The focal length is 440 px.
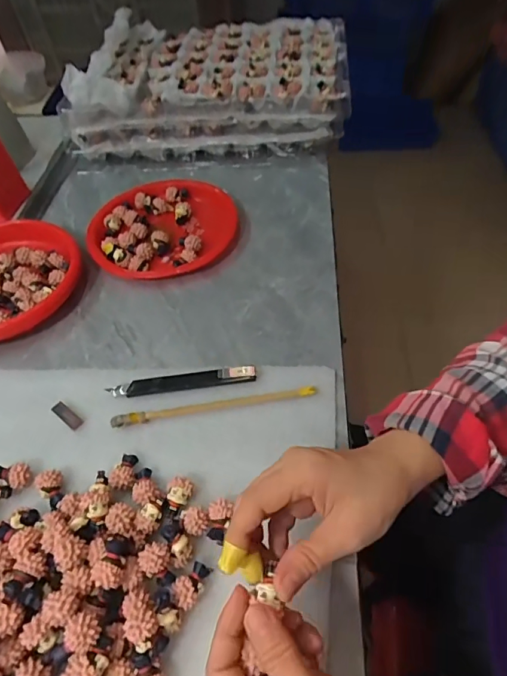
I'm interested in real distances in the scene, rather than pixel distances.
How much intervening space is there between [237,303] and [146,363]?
117mm

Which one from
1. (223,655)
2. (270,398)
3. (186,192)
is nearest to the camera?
(223,655)

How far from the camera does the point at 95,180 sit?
27.31 inches

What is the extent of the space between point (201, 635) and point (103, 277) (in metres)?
0.392

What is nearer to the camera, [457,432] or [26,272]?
[457,432]

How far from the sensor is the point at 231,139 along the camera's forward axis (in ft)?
2.192

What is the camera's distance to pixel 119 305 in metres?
0.504

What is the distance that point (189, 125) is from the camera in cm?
66.2

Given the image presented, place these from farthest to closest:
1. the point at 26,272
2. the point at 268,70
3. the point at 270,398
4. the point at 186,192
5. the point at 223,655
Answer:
the point at 268,70
the point at 186,192
the point at 26,272
the point at 270,398
the point at 223,655

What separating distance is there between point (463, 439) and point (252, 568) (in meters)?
0.160

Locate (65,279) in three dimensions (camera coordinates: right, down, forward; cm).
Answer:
(-21.5, -6.7, 50.4)

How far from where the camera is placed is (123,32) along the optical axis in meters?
0.769

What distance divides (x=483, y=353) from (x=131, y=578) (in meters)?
0.311

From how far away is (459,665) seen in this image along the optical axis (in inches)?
14.09

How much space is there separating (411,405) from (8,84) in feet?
3.345

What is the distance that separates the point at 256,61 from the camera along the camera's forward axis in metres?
0.703

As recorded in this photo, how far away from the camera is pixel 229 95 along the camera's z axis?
0.635 m

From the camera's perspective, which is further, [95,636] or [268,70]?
[268,70]

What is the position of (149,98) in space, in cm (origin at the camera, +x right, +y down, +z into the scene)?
(-15.4, -35.3, 64.9)

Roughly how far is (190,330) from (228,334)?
0.042 metres

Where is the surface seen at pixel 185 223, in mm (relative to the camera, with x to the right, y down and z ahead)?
(-90, -153, 587)

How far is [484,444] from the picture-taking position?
29.5cm

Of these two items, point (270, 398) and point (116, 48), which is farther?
point (116, 48)
